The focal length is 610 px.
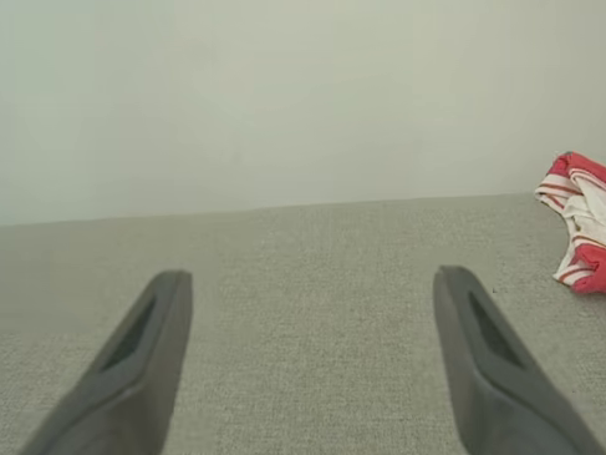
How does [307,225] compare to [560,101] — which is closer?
[307,225]

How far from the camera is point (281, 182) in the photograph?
0.671 m

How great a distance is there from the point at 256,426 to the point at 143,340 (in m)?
0.178

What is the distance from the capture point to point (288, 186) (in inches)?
26.44

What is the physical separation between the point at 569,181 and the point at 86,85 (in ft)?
1.567

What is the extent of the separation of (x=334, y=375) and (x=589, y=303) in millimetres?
144

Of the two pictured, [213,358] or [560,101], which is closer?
[213,358]

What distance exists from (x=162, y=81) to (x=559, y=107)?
401 mm

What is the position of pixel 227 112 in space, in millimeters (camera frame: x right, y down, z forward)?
(-78, -118, 647)

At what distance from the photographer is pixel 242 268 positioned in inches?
15.12

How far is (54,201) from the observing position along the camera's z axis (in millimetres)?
703

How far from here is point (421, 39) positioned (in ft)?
1.972

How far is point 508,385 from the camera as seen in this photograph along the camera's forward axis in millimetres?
80

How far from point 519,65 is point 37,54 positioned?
1.577ft

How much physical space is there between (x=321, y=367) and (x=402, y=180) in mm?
401

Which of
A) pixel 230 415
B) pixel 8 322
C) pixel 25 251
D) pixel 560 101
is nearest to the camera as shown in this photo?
pixel 230 415

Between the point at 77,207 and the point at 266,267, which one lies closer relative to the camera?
the point at 266,267

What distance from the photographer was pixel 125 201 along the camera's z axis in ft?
2.282

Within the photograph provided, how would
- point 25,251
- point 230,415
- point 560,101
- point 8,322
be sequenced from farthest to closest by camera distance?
point 560,101, point 25,251, point 8,322, point 230,415

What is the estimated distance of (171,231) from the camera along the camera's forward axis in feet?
1.480

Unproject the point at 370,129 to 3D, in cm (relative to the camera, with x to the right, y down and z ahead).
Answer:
(6.9, -10.1, 63.9)

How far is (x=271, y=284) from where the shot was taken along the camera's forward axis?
36.2 cm

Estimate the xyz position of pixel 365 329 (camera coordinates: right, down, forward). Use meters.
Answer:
(0.032, 0.052, 0.311)
